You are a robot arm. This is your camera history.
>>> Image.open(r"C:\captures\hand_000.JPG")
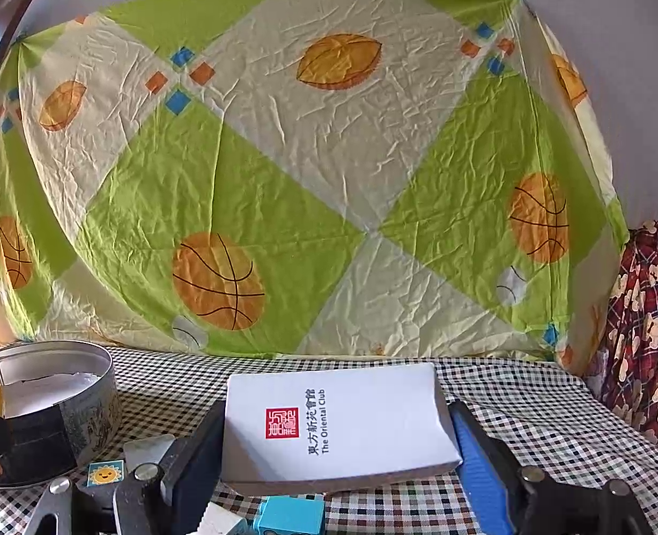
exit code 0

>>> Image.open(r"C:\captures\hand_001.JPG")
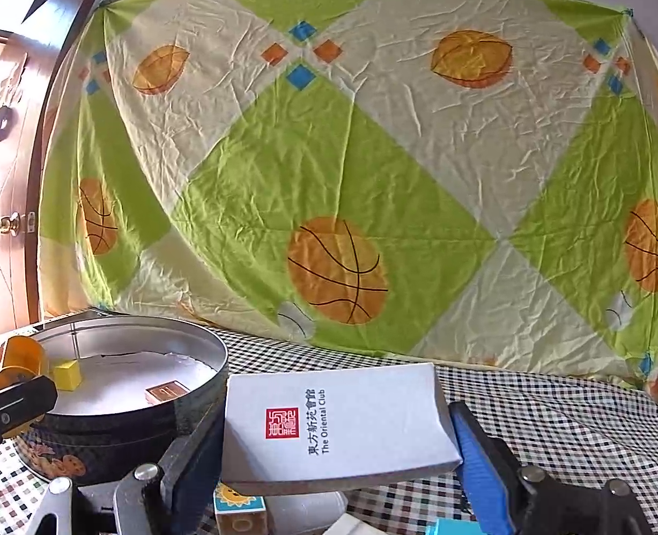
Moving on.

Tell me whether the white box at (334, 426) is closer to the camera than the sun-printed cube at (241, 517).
Yes.
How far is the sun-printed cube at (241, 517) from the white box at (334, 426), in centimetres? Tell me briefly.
Going straight from the sun-printed cube at (241, 517) to the white box at (334, 426) covers 12.2cm.
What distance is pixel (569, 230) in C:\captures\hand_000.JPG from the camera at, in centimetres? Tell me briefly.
The distance from the camera to pixel (569, 230) in C:\captures\hand_000.JPG is 49.0cm.
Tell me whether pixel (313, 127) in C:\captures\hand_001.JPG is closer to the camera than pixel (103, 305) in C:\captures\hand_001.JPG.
Yes.
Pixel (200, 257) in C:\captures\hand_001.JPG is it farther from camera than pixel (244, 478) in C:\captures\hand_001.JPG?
Yes.
